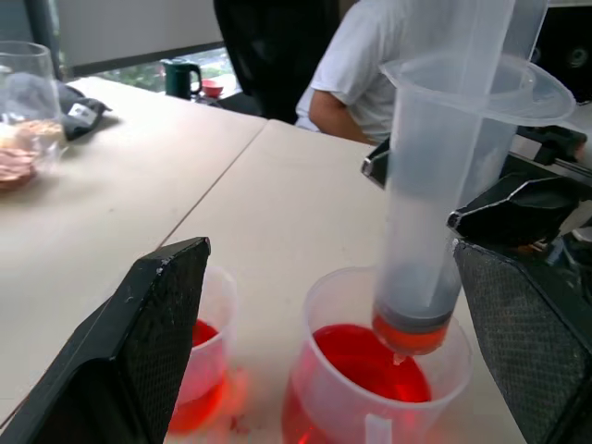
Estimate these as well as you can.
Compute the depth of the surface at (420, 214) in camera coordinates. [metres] 0.113 metres
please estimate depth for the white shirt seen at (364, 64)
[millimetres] 875 millimetres
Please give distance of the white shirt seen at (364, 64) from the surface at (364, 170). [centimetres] 80.3 centimetres
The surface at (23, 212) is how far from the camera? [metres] 0.360 metres
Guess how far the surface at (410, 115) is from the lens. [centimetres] 10.5 centimetres
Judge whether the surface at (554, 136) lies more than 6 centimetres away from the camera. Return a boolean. true
